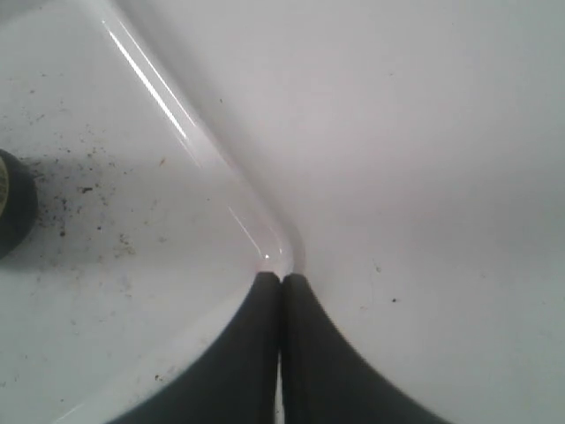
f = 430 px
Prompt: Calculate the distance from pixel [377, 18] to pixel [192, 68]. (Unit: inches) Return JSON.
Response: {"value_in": 5.1}

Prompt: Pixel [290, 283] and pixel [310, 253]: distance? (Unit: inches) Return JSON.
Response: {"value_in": 5.5}

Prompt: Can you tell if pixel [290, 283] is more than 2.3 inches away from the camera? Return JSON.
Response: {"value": true}

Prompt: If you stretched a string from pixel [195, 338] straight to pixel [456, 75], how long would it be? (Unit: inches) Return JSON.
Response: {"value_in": 9.1}

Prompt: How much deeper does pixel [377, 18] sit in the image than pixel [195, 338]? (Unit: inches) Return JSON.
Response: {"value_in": 2.8}

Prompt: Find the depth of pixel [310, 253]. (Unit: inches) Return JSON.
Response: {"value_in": 9.8}

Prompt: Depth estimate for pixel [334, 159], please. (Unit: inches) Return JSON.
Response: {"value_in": 10.5}

